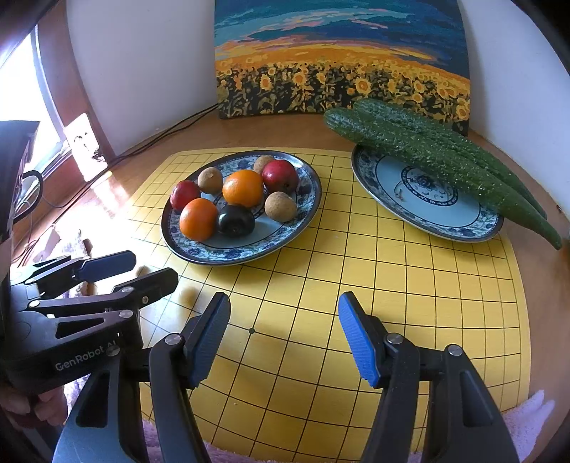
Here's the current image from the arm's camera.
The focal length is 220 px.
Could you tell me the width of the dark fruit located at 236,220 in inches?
Looks like 1.1 in.
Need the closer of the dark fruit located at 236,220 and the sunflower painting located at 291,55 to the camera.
The dark fruit is nearer the lens.
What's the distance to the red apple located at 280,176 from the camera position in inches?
About 6.8 in.
